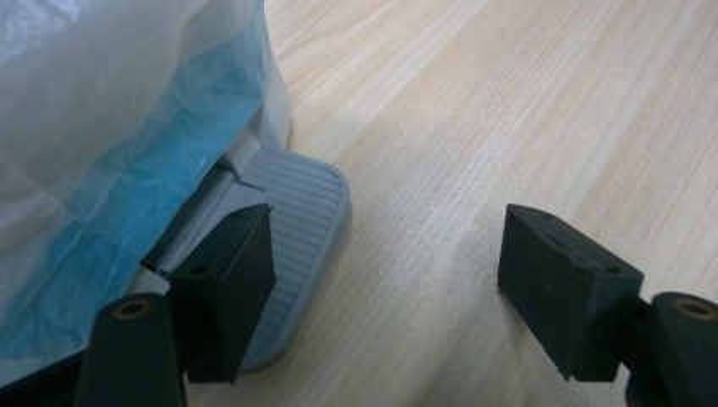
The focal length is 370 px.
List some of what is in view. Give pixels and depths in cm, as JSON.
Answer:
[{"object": "grey ribbed pedal", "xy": [297, 223], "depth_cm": 12.1}]

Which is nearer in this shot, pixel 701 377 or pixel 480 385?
pixel 701 377

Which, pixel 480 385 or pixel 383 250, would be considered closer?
pixel 480 385

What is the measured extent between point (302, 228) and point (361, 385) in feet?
0.165

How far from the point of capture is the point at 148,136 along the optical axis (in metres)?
0.082

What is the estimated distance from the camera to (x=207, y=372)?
0.228 feet

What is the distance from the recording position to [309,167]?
0.129 meters

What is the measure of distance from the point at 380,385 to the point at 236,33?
102 mm

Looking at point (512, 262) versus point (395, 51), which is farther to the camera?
point (395, 51)

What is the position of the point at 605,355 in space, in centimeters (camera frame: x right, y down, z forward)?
(4.5, 2.7, 6.6)

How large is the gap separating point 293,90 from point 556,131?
11.2cm

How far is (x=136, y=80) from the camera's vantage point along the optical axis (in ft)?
0.222

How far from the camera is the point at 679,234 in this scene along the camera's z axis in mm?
109

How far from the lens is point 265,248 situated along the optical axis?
0.087 meters

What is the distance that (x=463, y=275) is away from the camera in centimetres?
11.3

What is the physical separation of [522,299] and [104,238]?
0.094m

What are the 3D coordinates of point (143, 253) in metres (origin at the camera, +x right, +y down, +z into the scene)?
(-0.052, 0.012, 0.087)

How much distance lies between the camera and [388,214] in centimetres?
12.8
